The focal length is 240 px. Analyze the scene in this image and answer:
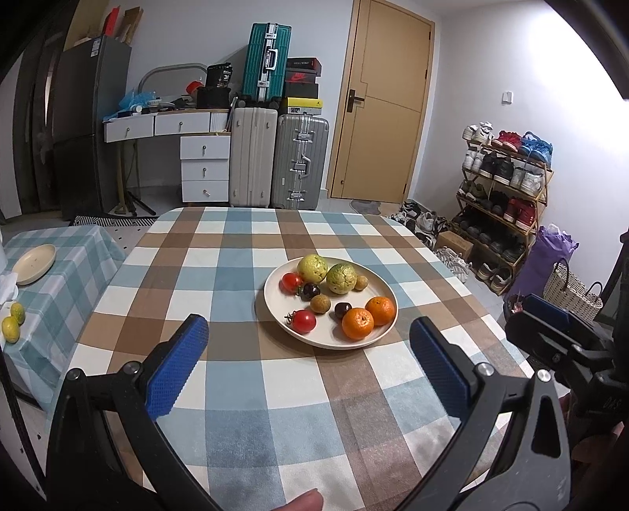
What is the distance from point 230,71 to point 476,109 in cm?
232.5

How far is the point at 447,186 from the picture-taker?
225.2cm

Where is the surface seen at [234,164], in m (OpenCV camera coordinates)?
(-0.578, -0.649, 1.752)

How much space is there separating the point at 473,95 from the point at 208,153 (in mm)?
2591

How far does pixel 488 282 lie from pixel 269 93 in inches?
88.96

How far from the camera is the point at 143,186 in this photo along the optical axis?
204.5 cm

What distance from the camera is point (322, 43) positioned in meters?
1.796

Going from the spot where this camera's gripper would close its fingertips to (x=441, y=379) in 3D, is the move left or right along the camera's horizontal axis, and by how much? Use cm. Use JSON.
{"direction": "right", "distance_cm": 4.5}

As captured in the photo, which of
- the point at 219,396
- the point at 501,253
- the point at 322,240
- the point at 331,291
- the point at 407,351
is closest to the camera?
the point at 219,396

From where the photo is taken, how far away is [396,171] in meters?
2.669

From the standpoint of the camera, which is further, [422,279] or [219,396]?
[422,279]

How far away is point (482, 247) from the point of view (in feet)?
5.059

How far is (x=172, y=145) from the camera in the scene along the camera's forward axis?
1.919m

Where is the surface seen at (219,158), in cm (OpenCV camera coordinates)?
(-69.0, -69.5, 171.0)

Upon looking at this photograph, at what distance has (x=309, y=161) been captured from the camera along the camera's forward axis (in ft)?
6.069

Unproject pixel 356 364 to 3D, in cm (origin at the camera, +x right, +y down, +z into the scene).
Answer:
(6.9, 16.9, 31.4)

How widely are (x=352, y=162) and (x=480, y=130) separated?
1432mm

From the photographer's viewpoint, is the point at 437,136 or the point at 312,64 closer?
the point at 312,64

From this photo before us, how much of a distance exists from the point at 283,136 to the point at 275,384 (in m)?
1.783

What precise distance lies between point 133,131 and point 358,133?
85.75 inches

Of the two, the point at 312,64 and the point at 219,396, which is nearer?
the point at 219,396

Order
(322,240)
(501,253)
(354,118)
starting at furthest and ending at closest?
(354,118)
(501,253)
(322,240)

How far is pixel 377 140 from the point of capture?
2.438 m

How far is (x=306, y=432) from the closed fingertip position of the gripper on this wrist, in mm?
198

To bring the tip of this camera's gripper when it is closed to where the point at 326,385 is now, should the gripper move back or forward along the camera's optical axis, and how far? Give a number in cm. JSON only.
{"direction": "forward", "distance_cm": 14.9}

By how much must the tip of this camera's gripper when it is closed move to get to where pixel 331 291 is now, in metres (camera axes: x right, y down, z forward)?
(0.044, 0.049, 0.318)

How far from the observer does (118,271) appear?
394 mm
